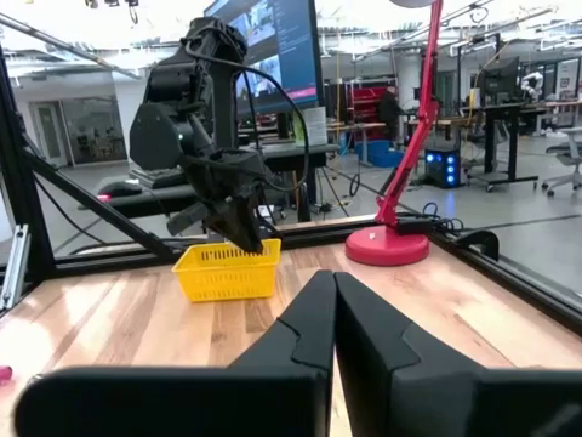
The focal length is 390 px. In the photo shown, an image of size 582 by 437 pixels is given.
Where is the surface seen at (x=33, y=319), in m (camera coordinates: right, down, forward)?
(-0.378, 0.149, 0.575)

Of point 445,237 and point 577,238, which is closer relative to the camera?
point 445,237

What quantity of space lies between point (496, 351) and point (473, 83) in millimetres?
4917

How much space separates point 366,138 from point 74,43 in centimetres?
378.1

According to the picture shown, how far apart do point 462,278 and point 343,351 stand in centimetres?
55.5

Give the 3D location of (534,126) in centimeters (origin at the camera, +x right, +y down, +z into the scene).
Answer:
(320.6, -120.6, 509.2)

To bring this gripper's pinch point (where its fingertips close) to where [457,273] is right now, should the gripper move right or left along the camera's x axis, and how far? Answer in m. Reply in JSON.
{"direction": "right", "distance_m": 0.244}

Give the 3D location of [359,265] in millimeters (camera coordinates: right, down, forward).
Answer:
(117, 80, 671)

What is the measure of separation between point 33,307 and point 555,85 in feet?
19.729

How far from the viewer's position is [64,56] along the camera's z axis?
4613mm

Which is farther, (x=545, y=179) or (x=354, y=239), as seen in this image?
(x=545, y=179)

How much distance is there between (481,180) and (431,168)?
2.177 ft

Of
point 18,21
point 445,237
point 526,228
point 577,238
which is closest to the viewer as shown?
point 445,237

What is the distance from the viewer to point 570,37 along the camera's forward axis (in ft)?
15.834

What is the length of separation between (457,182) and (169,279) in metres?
4.873

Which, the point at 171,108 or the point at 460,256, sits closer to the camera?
the point at 171,108

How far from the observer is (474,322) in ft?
1.518

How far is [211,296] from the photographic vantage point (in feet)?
1.851

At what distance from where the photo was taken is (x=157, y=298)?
612 millimetres

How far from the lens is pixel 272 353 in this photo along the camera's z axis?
0.062 meters

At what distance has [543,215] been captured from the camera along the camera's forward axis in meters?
3.514

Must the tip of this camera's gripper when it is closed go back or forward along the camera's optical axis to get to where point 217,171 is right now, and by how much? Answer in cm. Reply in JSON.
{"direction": "forward", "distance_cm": 41.7}

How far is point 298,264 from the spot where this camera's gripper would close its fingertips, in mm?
596

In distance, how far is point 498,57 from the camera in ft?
14.923

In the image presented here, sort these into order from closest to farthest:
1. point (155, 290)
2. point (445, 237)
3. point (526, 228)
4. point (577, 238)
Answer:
point (155, 290), point (445, 237), point (577, 238), point (526, 228)

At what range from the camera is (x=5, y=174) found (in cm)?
66.7

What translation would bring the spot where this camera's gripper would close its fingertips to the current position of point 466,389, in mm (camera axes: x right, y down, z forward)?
(5, -2, -71)
